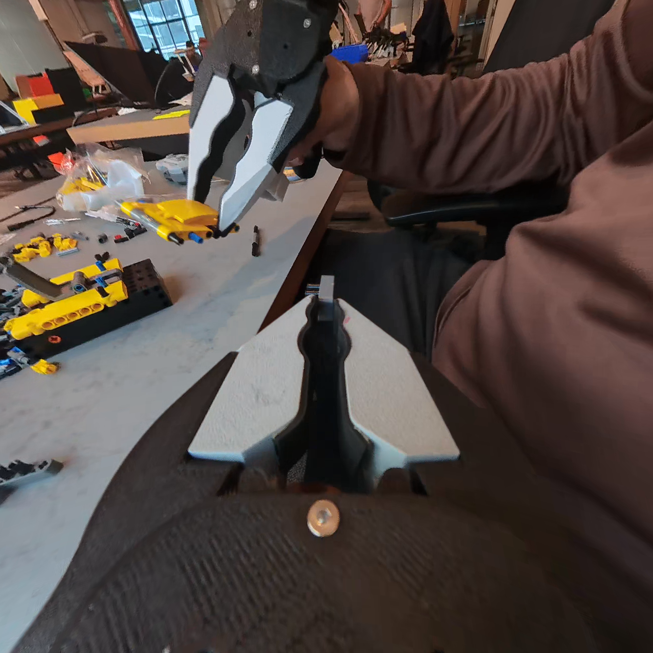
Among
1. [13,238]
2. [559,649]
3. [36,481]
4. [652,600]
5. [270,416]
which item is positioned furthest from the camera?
[13,238]

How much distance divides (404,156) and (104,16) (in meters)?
8.265

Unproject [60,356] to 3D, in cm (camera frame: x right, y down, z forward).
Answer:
(-21.1, 2.4, 21.7)

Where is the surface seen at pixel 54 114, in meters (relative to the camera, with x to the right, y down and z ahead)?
(-1.579, -1.235, 1.592)

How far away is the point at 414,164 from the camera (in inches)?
11.22

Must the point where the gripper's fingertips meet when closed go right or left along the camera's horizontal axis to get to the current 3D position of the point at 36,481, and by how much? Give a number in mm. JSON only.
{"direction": "left", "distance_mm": 155}

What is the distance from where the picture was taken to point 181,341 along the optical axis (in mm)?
213

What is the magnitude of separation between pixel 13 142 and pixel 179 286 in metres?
2.001

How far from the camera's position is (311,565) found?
0.145 feet

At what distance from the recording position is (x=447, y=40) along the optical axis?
215.9cm

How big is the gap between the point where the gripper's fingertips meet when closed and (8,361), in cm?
25.6

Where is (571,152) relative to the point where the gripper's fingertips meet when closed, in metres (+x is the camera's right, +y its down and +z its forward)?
(0.242, -0.157, 0.117)

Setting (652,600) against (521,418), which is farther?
(521,418)

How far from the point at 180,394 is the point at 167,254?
0.699 feet

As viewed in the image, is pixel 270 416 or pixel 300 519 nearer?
pixel 300 519

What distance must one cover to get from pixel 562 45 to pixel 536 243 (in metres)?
0.998

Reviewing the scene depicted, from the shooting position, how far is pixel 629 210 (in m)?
0.139

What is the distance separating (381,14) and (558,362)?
5.652 meters

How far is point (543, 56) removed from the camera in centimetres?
77.1

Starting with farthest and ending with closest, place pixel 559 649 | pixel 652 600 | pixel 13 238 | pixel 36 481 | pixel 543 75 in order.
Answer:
pixel 13 238, pixel 543 75, pixel 36 481, pixel 652 600, pixel 559 649

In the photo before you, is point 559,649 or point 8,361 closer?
point 559,649

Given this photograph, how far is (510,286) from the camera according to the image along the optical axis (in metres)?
0.175

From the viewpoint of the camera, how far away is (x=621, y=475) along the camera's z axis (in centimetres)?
10.9

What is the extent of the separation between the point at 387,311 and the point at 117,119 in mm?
961

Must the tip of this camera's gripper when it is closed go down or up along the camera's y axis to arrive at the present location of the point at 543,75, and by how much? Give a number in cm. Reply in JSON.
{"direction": "up", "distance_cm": 22.2}

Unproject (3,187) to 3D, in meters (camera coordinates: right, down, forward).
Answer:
(-4.205, -1.809, 3.568)

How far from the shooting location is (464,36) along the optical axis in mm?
4601
